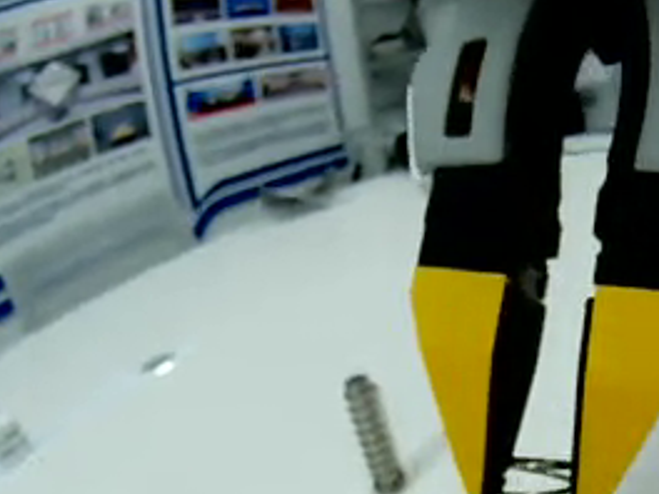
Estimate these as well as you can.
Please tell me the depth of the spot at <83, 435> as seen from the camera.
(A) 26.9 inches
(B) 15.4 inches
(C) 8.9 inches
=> (B) 15.4 inches
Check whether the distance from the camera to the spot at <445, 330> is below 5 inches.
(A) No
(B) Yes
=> (B) Yes
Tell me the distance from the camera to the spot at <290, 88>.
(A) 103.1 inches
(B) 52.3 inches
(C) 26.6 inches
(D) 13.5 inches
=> (A) 103.1 inches
